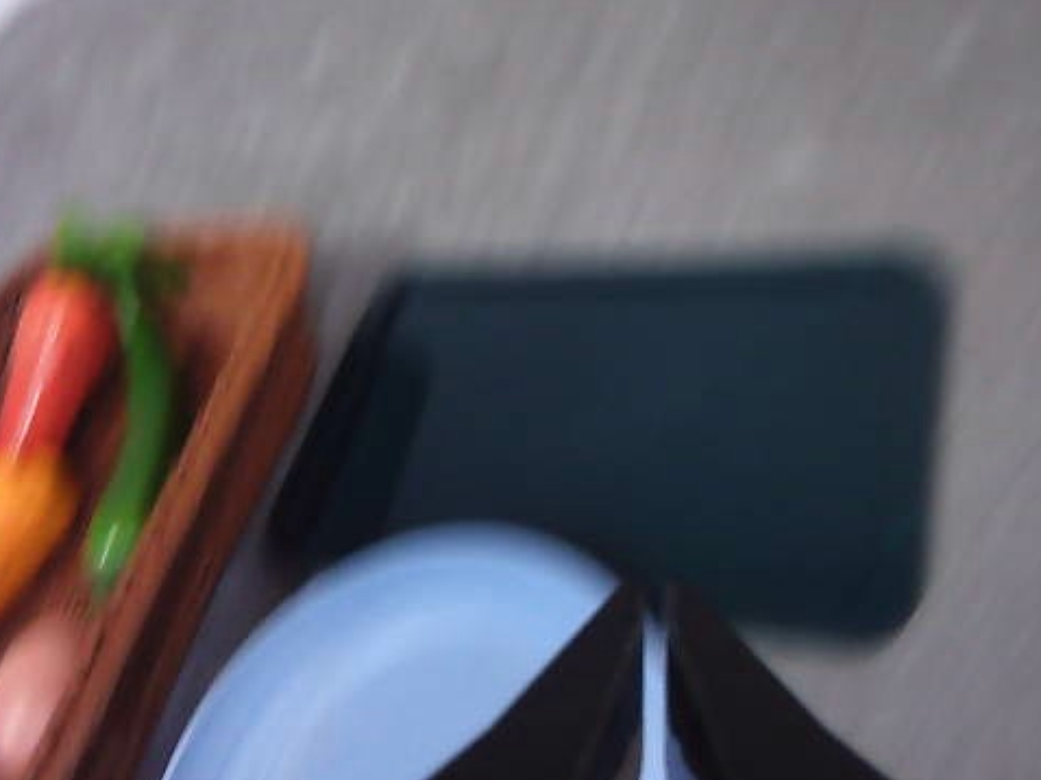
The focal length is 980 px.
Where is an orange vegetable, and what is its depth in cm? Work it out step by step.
Pixel: (62, 345)
Edge pixels: (35, 450), (81, 275)
Apparent size = √((81 - 35)² + (450 - 275)²) = 181 px
Real size ≈ 8.4 cm
Depth = focal length · real size / apparent size = 980 · 8.4 / 181 = 45.5 cm
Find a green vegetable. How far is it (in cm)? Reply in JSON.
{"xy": [116, 256], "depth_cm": 46.6}
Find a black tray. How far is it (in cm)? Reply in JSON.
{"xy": [715, 425], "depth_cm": 37.0}
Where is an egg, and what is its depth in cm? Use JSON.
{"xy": [33, 676], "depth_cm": 38.2}
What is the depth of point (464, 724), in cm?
34.2
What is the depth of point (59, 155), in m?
0.690
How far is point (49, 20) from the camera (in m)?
0.845
